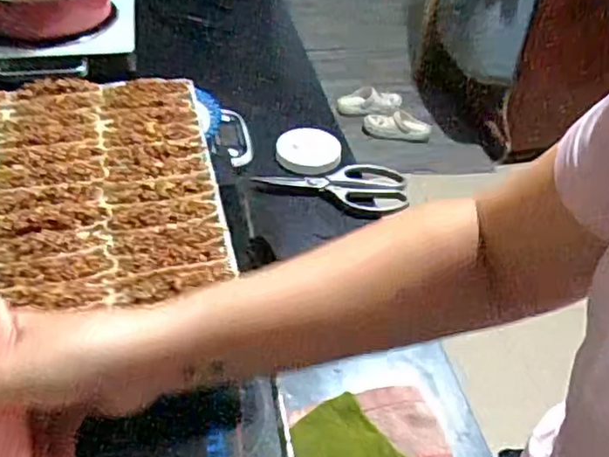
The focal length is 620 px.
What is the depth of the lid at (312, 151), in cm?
86.1
